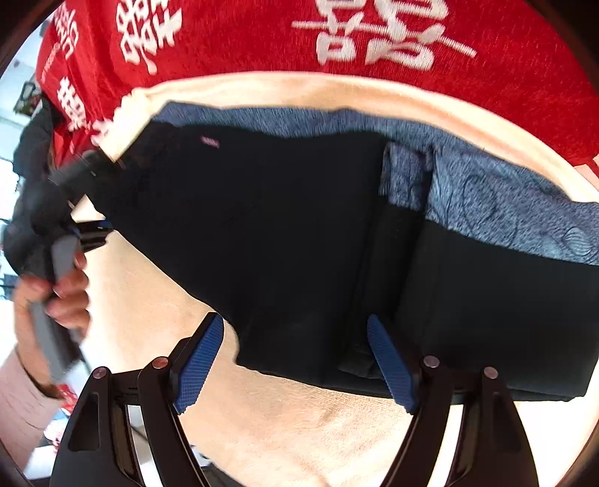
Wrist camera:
Question: Depth estimate for the cream blanket near (300, 412), please. Use inches. Format: JSON
Answer: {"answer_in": 5.8}

Question: The spot at pixel (480, 293) — depth (inches)? Format: JSON
Answer: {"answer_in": 4.1}

Question: Which object, the spot at pixel (250, 241) or the spot at pixel (361, 270), has more distance to the camera? Format: JSON
Answer: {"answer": "spot at pixel (250, 241)"}

Question: What is the distance between the camera and the spot at pixel (419, 99) (inches)? Format: JSON
Answer: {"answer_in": 5.8}

Question: need distance the cream blanket near (300, 412) to the spot at pixel (419, 99)
Use inches. Format: JSON
Answer: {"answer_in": 11.1}

Question: How far does the spot at pixel (322, 296) lie from the point of view of this shot (inches)? Format: JSON
Answer: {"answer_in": 5.1}

